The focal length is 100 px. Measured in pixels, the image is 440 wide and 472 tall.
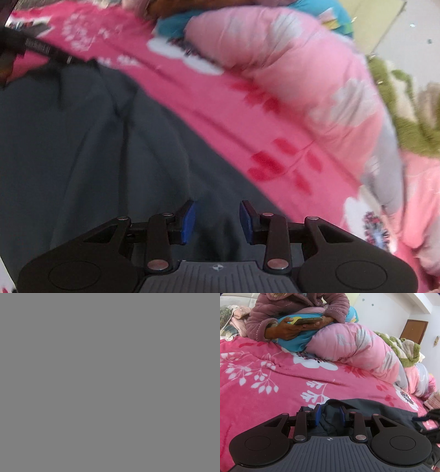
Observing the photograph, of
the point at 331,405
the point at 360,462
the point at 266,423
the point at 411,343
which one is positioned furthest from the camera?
the point at 411,343

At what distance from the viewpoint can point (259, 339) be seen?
31.4 cm

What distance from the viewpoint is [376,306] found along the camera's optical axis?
71.01 inches

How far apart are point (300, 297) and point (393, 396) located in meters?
0.611

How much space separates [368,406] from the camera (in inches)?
6.59

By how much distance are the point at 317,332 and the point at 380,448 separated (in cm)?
38.5

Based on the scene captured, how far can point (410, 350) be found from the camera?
0.458 metres

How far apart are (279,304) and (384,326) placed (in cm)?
265.0

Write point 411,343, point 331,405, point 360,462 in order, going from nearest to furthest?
1. point 360,462
2. point 331,405
3. point 411,343

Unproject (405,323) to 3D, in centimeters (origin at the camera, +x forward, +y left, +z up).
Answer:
(193.2, -208.2, 169.0)

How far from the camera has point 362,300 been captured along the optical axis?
176.0cm

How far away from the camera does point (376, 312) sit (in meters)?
1.901

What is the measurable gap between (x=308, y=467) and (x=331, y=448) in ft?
0.062

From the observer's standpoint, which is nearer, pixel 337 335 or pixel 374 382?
pixel 337 335

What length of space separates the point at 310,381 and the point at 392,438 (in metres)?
0.215

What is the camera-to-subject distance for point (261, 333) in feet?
0.993

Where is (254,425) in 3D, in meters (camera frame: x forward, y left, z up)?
(0.097, 0.097, -0.053)

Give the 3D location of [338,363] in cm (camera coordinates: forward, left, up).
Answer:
(45.1, -3.8, 9.1)

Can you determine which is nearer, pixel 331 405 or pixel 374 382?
pixel 331 405

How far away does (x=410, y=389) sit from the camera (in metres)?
0.570

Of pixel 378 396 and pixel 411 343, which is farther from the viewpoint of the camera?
pixel 411 343

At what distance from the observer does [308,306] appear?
410 mm

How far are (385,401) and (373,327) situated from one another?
2.463 metres
